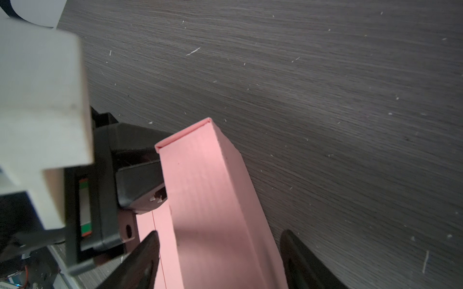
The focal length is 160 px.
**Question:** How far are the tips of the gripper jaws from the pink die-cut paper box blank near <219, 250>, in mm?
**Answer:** 15mm

